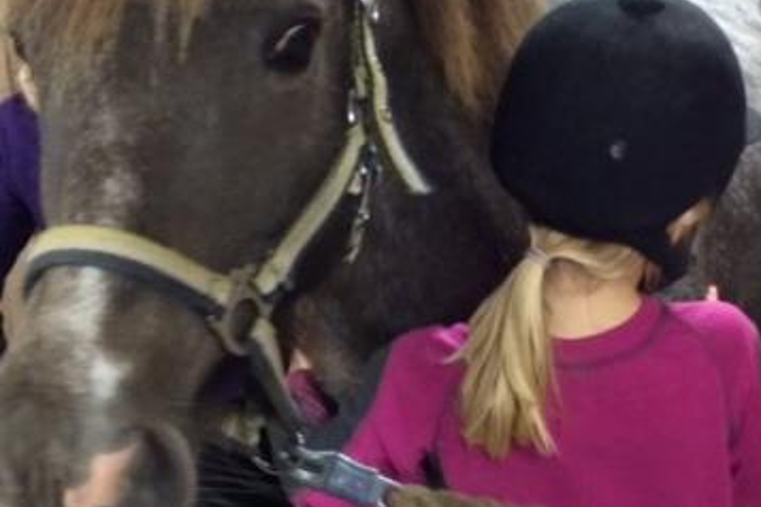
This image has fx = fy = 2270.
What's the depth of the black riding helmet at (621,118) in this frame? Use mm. Maybe 1690mm.
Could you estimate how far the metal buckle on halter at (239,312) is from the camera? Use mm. The metal buckle on halter at (239,312) sits about 1712mm away.
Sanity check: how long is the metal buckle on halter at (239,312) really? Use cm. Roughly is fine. I'd put the metal buckle on halter at (239,312) at 7cm.
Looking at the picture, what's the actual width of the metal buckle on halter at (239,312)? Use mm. That'd be about 42mm.
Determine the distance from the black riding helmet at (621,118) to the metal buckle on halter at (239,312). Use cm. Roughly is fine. I get 32cm.
